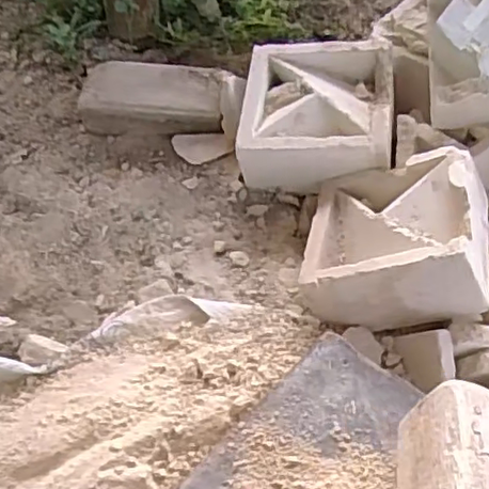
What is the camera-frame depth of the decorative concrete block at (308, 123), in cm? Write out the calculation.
Opposite edges: (240, 116), (393, 116)
Real size across the view ≈ 21.3 cm
Size in pixels = 393 - 240 = 153 px
Focal length ≈ 660 px
Distance from the camera = focal length × real size / size in pixels = 660 × 21.3 / 153 = 91.9 cm
